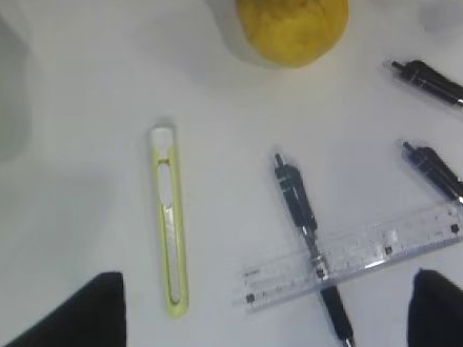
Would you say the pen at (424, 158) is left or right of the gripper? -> It's right for the pen at (424, 158).
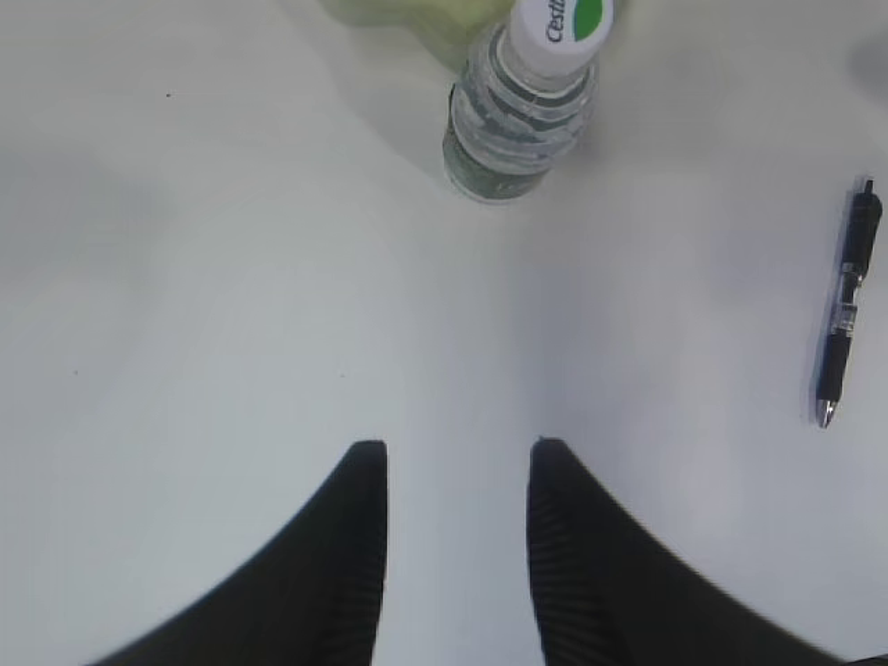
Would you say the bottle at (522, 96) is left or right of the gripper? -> It's right for the bottle at (522, 96).
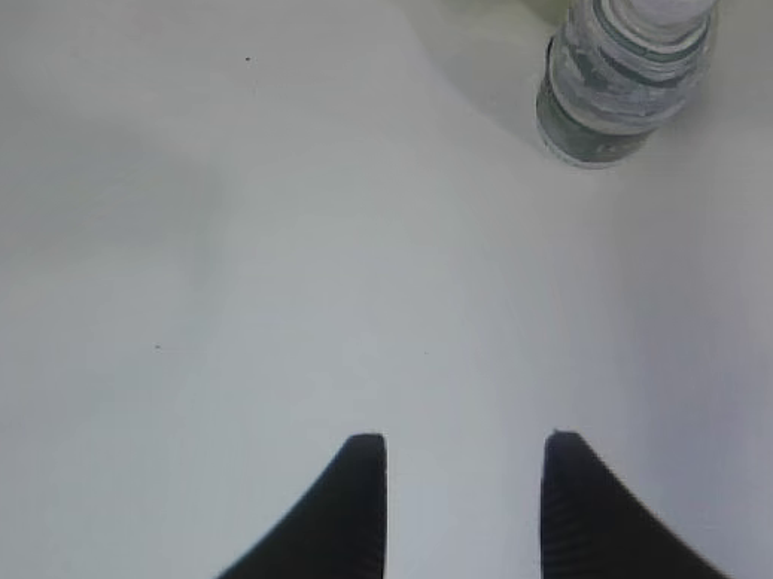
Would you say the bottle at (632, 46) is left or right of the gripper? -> It's right for the bottle at (632, 46).
